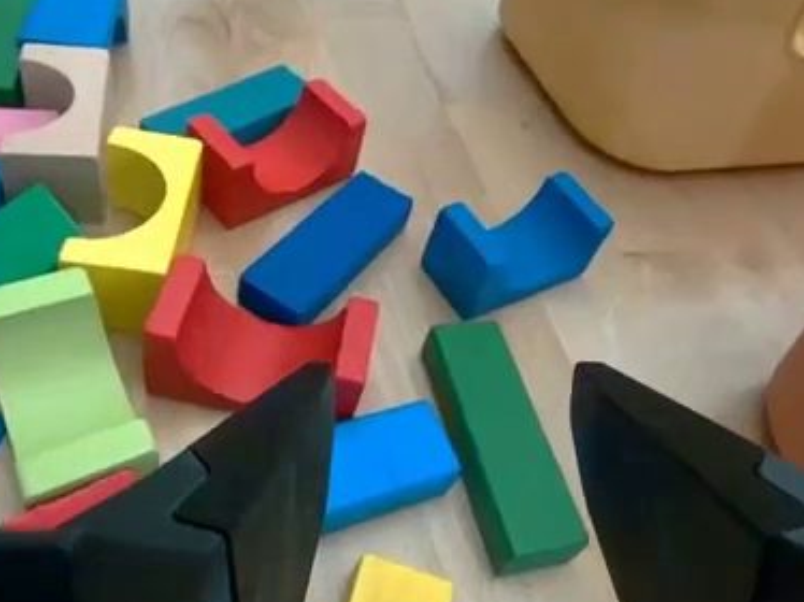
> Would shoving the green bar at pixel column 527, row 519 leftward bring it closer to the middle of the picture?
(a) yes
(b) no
a
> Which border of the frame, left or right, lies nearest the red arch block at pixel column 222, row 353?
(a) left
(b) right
a
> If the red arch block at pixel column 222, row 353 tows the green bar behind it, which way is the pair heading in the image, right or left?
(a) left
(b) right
a
